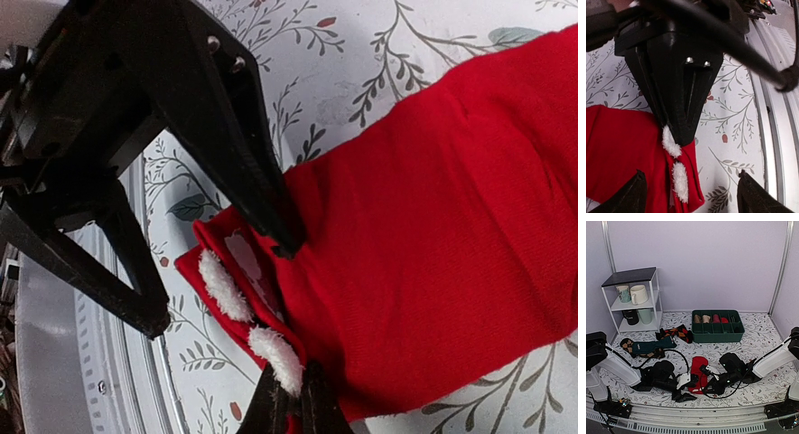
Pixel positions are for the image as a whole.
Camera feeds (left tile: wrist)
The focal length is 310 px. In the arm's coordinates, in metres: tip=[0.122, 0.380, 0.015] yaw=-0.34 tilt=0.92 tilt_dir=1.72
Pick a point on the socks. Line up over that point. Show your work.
Socks: pixel (434, 226)
Spot straight below the gripper: (305, 369)
Error right in the image ≈ 0.049 m
Error up in the image ≈ 0.041 m
Image right, in the arm's axes = (cos(yaw), sin(yaw)) = (cos(-0.34), sin(-0.34)) = (0.943, -0.333)
Image up, in the arm's axes = (-sin(yaw), cos(yaw)) = (0.333, 0.943)
Move = error right * image right + error up * image up = 0.049 * (0.943, -0.333) + 0.041 * (0.333, 0.943) = (0.060, 0.022) m
Goal = tip + move = (0.122, 0.380) + (0.060, 0.022) = (0.182, 0.402) m
Length of the move = sqrt(0.060^2 + 0.022^2) = 0.064 m
Lined up already (within 0.02 m)? 0.064 >= 0.02, so no
